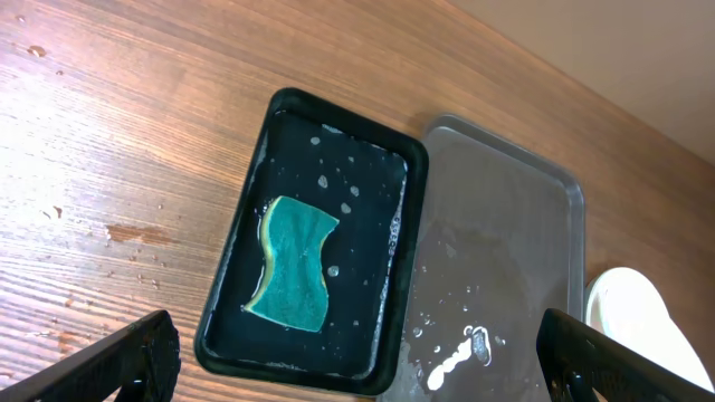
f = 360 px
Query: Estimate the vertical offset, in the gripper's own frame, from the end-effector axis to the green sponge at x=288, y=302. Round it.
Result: down: 15 centimeters
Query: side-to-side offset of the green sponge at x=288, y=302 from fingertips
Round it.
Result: left: 6 centimeters
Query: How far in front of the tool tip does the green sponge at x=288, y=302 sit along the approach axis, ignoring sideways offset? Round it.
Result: 18 centimeters
